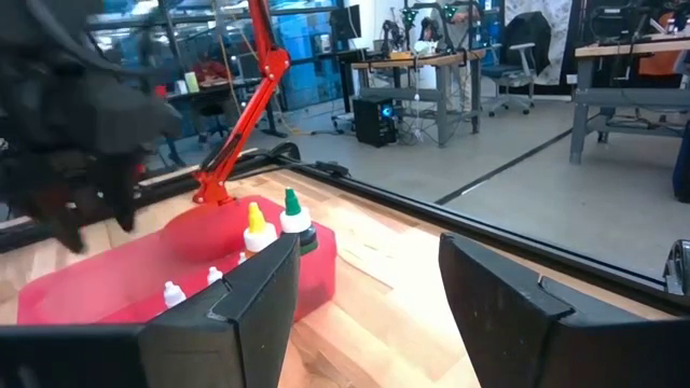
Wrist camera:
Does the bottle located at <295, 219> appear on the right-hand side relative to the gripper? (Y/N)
N
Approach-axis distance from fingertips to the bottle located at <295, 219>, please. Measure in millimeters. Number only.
195
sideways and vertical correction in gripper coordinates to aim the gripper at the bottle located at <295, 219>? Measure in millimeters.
54 to the left; 77 down
